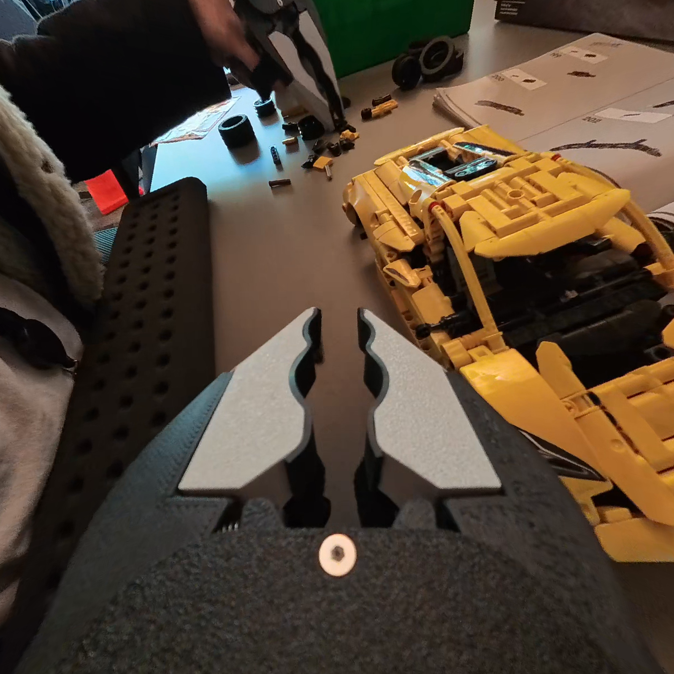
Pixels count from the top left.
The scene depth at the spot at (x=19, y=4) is 88 centimeters.
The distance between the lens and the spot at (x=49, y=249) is 23 centimeters.
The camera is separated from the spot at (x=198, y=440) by 7 centimeters.
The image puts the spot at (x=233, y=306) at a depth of 25 centimeters.
